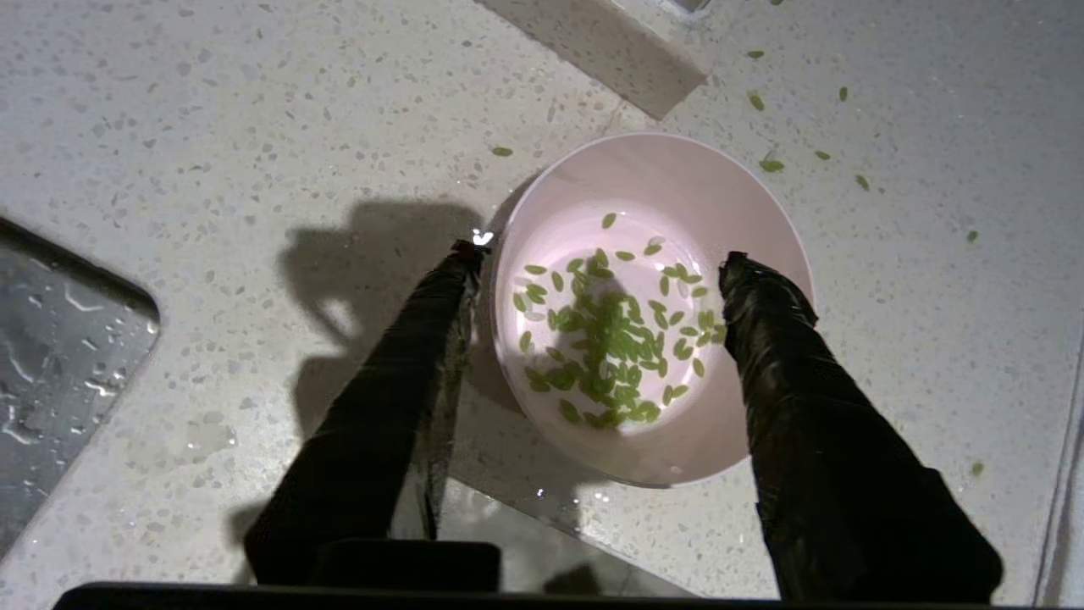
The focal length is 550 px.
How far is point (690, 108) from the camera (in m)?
0.268
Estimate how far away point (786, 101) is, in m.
0.289
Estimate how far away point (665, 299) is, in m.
0.243
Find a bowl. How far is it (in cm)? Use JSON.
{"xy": [649, 197], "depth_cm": 23.2}
